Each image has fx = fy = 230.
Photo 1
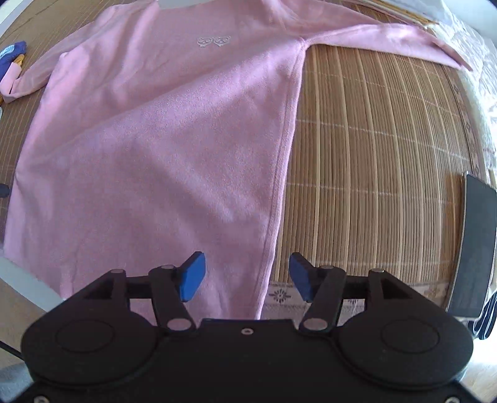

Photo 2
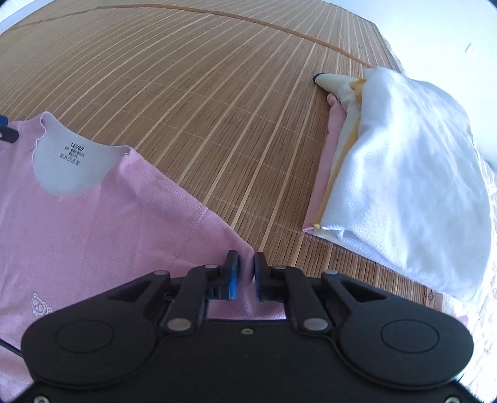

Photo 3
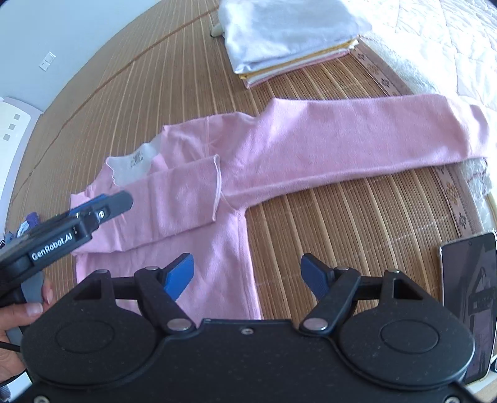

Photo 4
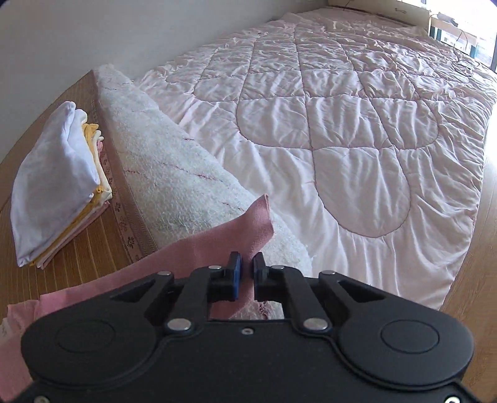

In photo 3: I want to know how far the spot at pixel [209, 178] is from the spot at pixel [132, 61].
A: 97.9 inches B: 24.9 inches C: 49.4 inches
B: 24.9 inches
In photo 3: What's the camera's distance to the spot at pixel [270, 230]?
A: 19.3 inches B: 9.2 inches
B: 9.2 inches
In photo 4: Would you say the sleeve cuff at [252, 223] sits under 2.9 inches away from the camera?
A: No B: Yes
A: No
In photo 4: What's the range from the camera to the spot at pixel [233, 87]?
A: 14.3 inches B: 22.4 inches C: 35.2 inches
C: 35.2 inches
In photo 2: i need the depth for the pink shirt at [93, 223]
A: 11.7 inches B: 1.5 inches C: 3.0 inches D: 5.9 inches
D: 5.9 inches
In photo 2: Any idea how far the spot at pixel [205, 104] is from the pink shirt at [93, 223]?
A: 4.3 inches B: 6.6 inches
B: 6.6 inches
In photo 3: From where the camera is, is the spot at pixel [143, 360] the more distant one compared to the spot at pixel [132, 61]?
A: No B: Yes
A: No
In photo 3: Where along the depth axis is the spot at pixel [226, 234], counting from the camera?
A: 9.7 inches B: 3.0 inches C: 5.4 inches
A: 9.7 inches
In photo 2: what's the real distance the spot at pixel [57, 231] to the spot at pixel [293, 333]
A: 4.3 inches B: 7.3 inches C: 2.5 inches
B: 7.3 inches
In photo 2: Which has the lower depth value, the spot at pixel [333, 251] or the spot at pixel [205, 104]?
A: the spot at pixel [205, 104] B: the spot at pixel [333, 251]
B: the spot at pixel [333, 251]
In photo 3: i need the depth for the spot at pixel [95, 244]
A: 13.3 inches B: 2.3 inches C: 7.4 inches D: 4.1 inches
A: 13.3 inches
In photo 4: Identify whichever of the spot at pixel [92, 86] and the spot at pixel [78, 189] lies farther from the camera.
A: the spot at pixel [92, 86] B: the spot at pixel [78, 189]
A: the spot at pixel [92, 86]
